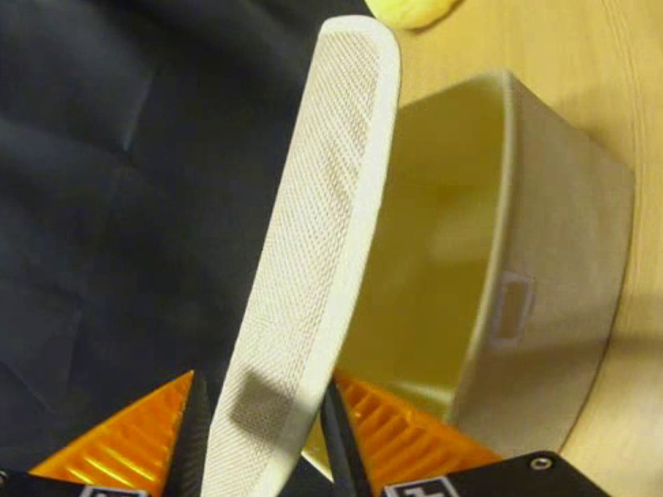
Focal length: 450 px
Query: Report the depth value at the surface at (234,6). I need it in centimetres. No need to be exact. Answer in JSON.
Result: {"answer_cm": 94}
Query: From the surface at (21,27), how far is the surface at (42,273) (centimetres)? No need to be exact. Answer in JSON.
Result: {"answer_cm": 68}
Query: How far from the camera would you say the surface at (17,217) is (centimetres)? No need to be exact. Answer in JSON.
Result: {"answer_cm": 77}
